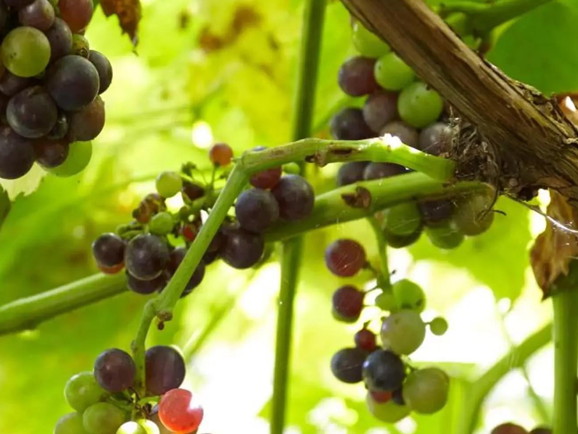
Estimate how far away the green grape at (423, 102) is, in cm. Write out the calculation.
Edges: (420, 81), (420, 129)
Physical size ≈ 2.5 cm
Apparent size = 129 - 81 = 48 px
Focal length ≈ 1150 px
Distance = focal length · physical size / apparent size = 1150 · 2.5 / 48 = 59.9 cm
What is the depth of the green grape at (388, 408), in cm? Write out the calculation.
Edges: (365, 400), (410, 413)
Physical size ≈ 2.7 cm
Apparent size = √((410 - 365)² + (413 - 400)²) = 47 px
Distance = focal length · physical size / apparent size = 1150 · 2.7 / 47 = 66.1 cm
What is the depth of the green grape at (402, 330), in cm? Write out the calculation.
Edges: (403, 309), (403, 356)
Physical size ≈ 2.6 cm
Apparent size = 356 - 309 = 47 px
Distance = focal length · physical size / apparent size = 1150 · 2.6 / 47 = 63.6 cm
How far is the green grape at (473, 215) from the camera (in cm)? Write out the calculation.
Edges: (473, 191), (473, 236)
Physical size ≈ 2.3 cm
Apparent size = 236 - 191 = 45 px
Distance = focal length · physical size / apparent size = 1150 · 2.3 / 45 = 58.8 cm
